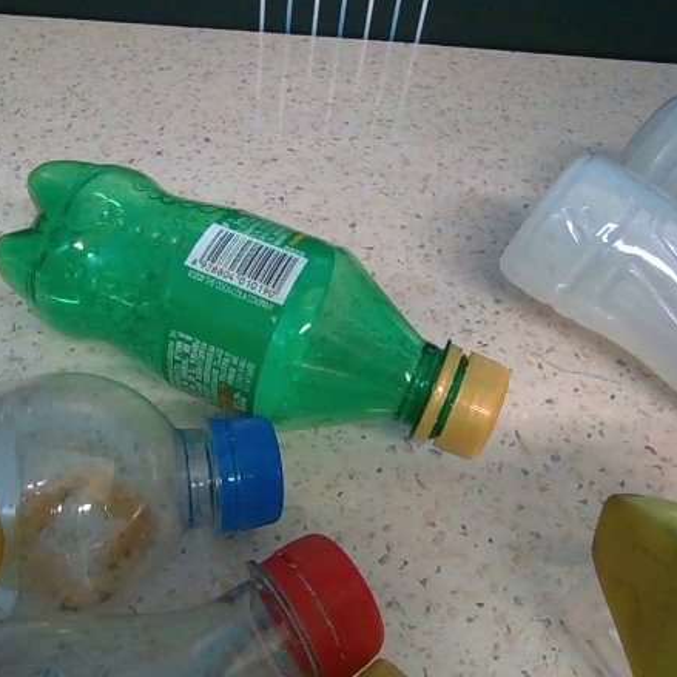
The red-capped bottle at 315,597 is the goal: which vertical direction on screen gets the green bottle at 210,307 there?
Down.
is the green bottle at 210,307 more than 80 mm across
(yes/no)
No.
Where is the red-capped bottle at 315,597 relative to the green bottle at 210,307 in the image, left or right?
Right.
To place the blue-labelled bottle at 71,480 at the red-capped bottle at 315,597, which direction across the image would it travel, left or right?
Right.
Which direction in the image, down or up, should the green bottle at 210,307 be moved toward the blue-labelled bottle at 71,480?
Down.
